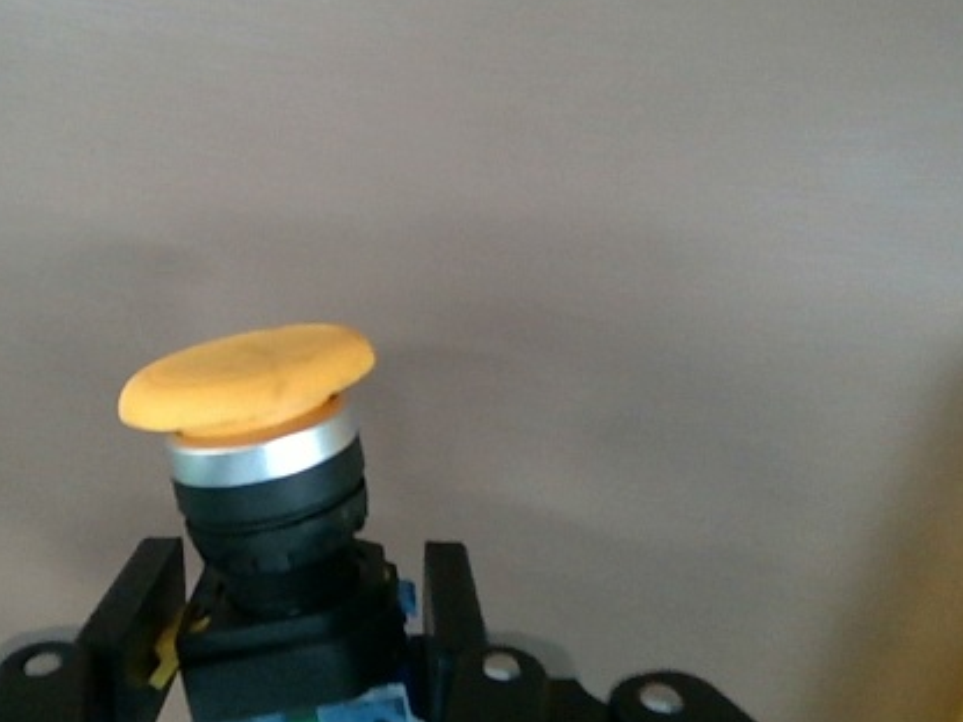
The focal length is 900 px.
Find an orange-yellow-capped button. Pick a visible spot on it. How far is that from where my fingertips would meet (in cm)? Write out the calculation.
Where the fingertips would meet: pixel (306, 590), depth ≈ 16.4 cm
Orange-yellow-capped button: pixel (228, 388), depth ≈ 13.0 cm
Ahead = object depth - fingertip depth = 13.0 - 16.4 = -3.4 cm
Right of the fingertips ≈ -0.9 cm
Down from the fingertips ≈ -4.2 cm
Straight-line distance = sqrt(ahead^2 + right^2 + down^2) = sqrt((-3.4)^2 + (-0.9)^2 + (-4.2)^2) = 5.5 cm
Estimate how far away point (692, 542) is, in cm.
21.2
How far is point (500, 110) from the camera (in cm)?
19.7
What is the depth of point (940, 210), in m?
0.20
